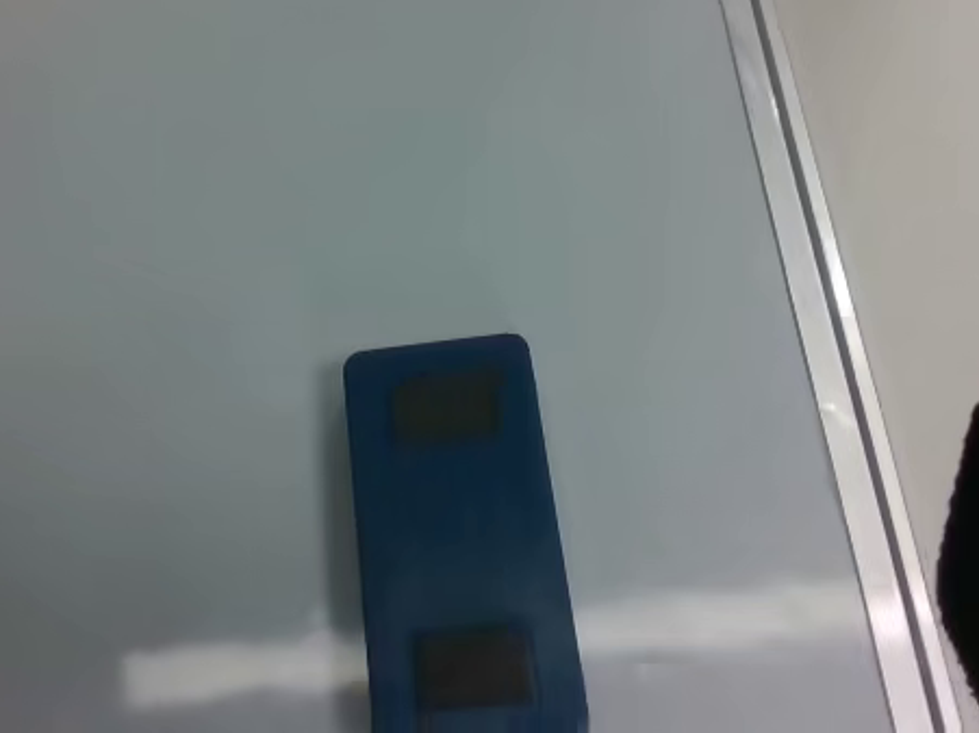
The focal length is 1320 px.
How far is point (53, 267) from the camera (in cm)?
43.4
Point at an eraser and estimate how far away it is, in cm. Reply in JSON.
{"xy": [461, 525], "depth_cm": 35.2}
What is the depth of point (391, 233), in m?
0.43
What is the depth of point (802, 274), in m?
0.41
